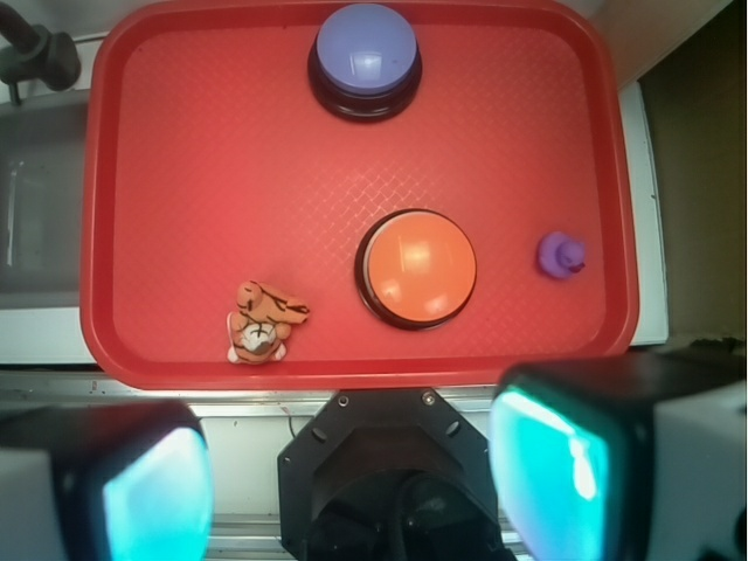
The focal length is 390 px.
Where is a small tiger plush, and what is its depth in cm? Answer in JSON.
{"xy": [264, 323], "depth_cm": 26.6}
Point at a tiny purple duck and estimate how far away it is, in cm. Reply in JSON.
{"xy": [561, 255], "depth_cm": 27.7}
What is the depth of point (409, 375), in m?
0.267
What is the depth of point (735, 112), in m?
0.220
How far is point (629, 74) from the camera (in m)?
0.275
